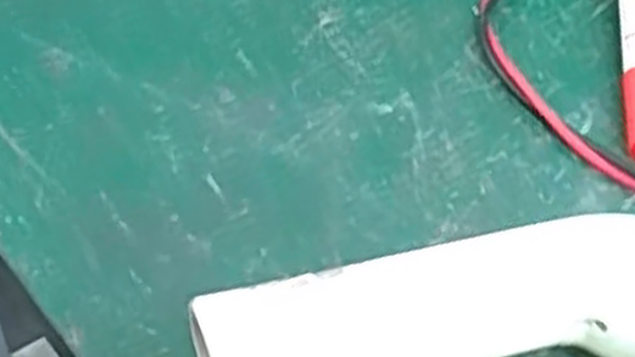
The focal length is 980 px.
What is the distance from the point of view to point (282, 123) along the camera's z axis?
357 millimetres

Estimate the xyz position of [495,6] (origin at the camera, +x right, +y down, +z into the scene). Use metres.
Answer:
(0.073, -0.071, 0.411)

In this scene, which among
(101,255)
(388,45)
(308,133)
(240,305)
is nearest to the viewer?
(240,305)

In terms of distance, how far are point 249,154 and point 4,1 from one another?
148mm

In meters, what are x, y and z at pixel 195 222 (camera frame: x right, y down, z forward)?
(-0.040, 0.014, 0.318)

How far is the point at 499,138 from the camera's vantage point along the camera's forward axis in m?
0.352

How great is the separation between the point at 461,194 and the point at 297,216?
0.056 m

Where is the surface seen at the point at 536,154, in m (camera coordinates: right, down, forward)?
(0.075, -0.009, 0.346)

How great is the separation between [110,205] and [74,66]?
0.081 m

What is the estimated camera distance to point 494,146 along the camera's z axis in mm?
348

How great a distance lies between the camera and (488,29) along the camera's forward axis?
39.8cm

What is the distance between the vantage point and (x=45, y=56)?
383 mm

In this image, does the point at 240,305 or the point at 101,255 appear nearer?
the point at 240,305

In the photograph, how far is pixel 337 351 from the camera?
244 mm

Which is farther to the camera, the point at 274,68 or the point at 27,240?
the point at 274,68

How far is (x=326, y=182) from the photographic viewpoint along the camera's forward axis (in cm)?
33.4

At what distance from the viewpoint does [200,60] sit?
1.247 ft

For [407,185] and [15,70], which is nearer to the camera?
[407,185]

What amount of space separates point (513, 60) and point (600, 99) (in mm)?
36

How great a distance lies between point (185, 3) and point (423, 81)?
0.357ft

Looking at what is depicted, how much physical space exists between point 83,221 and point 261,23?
0.412 feet

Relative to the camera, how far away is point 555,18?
1.334 ft

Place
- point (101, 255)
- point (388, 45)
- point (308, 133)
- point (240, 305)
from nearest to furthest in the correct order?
point (240, 305) < point (101, 255) < point (308, 133) < point (388, 45)
